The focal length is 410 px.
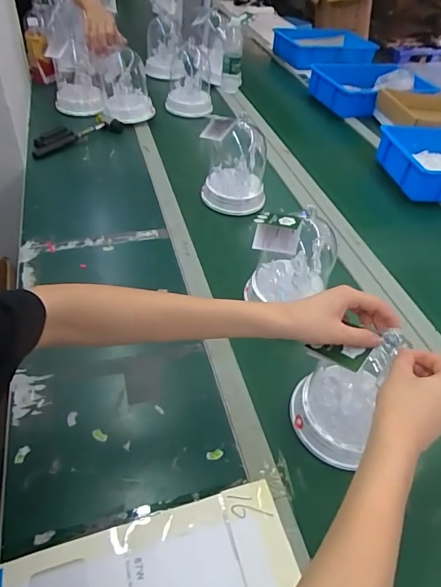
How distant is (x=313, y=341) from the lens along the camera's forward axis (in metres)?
0.469

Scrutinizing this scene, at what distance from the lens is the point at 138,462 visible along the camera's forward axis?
21.44 inches

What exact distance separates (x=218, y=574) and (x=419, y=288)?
0.831 meters

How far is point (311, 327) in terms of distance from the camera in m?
0.458

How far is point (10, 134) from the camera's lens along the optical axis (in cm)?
95.8

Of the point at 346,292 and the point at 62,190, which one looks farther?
the point at 62,190

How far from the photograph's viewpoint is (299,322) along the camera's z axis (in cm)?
45.6

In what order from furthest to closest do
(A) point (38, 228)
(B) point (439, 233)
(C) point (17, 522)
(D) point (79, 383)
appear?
(B) point (439, 233) > (A) point (38, 228) > (D) point (79, 383) > (C) point (17, 522)

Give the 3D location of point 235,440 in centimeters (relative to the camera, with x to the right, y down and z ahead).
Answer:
(2.0, 20.4, 57.0)

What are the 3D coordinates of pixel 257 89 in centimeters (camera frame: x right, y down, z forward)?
(16.2, -88.8, 179.0)

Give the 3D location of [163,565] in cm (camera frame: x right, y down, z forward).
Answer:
(-6.4, 30.5, 46.2)

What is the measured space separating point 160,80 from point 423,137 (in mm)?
937

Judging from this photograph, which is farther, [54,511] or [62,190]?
[62,190]

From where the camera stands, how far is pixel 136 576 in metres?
0.451

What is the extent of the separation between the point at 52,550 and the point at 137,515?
97mm

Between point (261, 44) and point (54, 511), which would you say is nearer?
point (54, 511)

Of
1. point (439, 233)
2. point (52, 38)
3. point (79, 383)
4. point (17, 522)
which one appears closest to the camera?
point (17, 522)

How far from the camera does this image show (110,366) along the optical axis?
2.103 feet

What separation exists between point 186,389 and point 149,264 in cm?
31.7

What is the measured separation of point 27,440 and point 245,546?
1.011 ft

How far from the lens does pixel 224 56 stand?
143.8cm

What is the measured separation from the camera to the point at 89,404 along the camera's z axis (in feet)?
1.951

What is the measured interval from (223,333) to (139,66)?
1.019m
